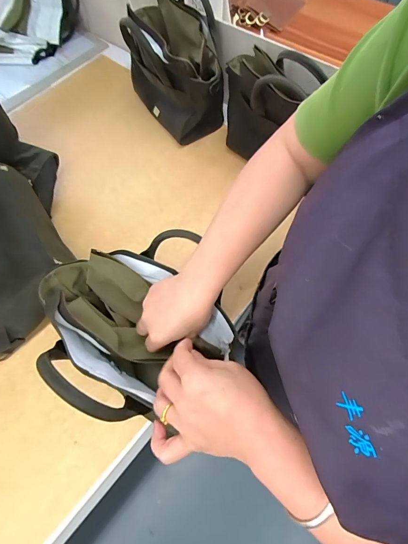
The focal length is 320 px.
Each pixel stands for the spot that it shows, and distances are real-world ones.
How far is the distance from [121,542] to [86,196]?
1.114 m

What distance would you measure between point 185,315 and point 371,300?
20.4cm

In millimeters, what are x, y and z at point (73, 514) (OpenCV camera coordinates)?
(-178, 326, 470)

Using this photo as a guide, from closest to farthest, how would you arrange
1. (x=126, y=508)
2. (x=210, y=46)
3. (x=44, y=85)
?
(x=210, y=46)
(x=44, y=85)
(x=126, y=508)

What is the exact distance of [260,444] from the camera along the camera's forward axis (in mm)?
270

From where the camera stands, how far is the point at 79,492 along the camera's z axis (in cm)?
47.6

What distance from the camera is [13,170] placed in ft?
1.812

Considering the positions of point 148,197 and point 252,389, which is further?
point 148,197

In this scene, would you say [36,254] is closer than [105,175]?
Yes

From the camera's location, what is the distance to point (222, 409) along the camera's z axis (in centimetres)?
27.8

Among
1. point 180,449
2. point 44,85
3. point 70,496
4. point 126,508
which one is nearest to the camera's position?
point 180,449

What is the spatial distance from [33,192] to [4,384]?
1.111 feet

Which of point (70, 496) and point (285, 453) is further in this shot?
point (70, 496)

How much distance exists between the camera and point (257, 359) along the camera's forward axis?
40.7 cm

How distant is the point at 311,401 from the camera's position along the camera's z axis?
0.785ft

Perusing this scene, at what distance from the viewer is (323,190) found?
0.245 meters

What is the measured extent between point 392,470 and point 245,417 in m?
0.111

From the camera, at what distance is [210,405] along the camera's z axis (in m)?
0.281

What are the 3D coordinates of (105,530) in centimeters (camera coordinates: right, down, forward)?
(-31.7, 82.3, 111.5)

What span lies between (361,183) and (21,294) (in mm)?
489

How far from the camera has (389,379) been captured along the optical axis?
0.620ft

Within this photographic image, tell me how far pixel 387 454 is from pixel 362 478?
2.7 cm

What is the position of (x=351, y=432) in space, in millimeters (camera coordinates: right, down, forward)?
(95, 101, 215)
